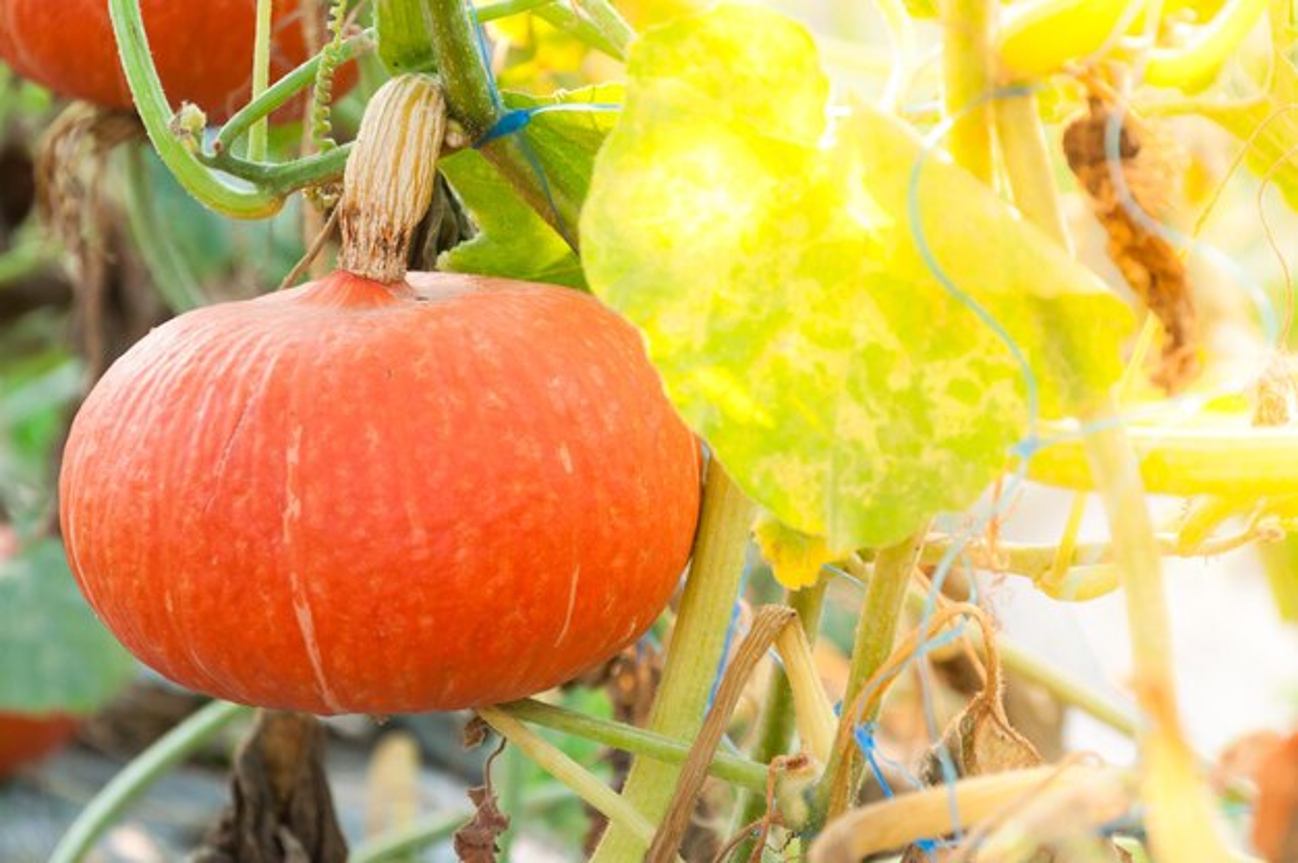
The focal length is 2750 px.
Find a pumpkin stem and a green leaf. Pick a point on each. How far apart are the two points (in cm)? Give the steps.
Pumpkin stem: at (390, 177), depth ≈ 90.9 cm
Green leaf: at (509, 210), depth ≈ 101.1 cm
Difference in the image plane ≈ 3.4 cm
Depth difference = 101.1 - 90.9 = 10.2 cm
Distance = √(difference in the image plane² + depth difference²) = √(3.4² + 10.2²) = 10.8 cm
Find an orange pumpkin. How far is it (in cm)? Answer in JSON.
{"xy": [378, 496], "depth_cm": 86.9}
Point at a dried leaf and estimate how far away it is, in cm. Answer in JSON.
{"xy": [1135, 235], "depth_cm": 90.9}
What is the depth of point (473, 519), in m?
0.876
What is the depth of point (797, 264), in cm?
79.8
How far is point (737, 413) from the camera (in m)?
0.795
